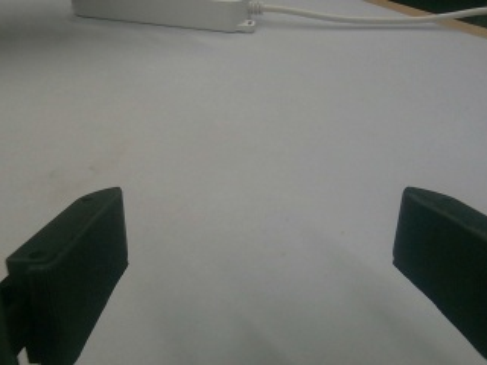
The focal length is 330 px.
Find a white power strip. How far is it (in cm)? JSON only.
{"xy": [222, 15], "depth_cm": 34.5}
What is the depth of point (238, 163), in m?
0.21
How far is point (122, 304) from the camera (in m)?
0.14
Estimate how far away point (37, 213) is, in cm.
17.8
